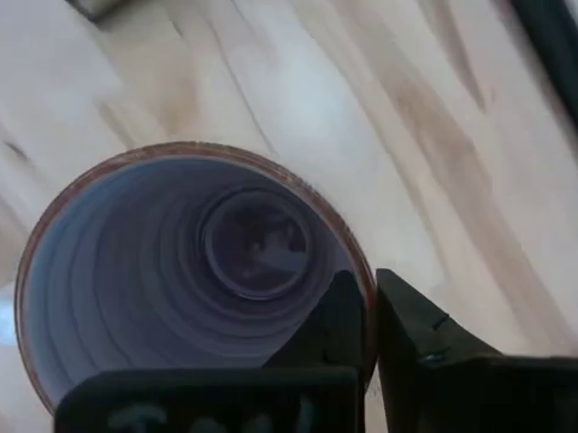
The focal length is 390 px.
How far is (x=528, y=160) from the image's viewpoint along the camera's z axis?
245 millimetres

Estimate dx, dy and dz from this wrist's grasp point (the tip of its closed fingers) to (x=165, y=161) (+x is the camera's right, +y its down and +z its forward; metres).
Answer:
(-0.051, -0.033, -0.006)

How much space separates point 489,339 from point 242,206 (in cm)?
20.1

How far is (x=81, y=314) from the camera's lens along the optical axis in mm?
120

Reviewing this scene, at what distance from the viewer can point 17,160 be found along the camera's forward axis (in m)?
0.240

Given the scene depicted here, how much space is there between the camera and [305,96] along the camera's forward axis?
242 millimetres

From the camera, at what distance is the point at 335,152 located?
0.801 feet

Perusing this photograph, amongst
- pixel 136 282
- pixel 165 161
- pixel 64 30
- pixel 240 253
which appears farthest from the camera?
pixel 64 30

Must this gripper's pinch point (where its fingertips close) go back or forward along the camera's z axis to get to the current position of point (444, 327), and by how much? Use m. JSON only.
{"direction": "back", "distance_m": 0.039}

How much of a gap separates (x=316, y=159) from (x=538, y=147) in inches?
5.84

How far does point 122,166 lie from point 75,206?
0.018 m

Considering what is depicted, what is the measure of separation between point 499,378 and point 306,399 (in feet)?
0.066

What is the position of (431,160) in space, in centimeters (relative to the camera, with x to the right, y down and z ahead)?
(9.2, -3.6, 24.5)

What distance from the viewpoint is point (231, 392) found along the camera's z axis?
0.036 metres

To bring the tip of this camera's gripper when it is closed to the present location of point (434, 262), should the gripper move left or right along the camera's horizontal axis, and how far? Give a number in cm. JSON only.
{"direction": "right", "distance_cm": 7.5}

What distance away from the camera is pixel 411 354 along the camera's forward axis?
0.065 m

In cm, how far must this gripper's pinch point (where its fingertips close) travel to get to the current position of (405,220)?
15.1

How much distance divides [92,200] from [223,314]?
66mm

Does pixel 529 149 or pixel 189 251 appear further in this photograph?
pixel 529 149

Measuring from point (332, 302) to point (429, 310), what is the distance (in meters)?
0.020

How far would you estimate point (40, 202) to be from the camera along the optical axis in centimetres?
24.2

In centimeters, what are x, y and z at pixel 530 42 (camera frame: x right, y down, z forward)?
(15.7, -11.3, 24.0)

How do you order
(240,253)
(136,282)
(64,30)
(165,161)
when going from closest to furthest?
(165,161), (136,282), (240,253), (64,30)

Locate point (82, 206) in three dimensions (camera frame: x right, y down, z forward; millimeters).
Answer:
(-53, -3, 105)

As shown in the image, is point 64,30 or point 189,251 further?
point 64,30

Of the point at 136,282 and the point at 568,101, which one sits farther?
the point at 568,101

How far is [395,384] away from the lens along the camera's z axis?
0.076 meters
